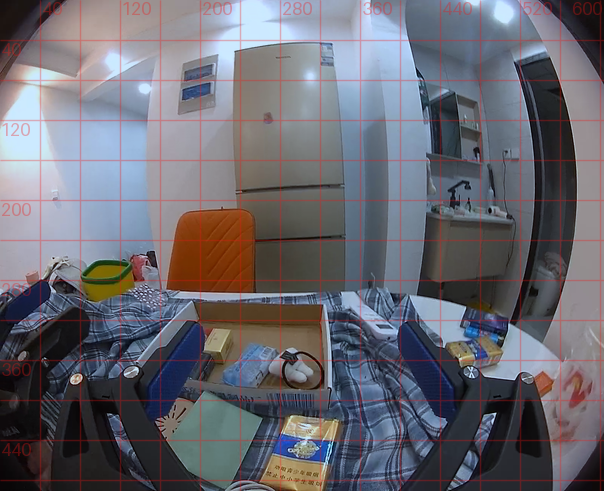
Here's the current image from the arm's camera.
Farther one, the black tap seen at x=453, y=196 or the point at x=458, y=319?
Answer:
black tap seen at x=453, y=196
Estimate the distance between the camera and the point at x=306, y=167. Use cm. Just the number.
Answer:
103
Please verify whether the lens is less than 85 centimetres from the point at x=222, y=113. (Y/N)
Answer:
N
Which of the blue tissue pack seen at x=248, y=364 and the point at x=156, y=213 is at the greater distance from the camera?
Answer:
point at x=156, y=213
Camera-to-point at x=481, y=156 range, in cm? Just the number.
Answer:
139
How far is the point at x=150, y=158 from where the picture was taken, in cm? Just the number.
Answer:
145
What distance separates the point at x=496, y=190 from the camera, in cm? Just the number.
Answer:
138
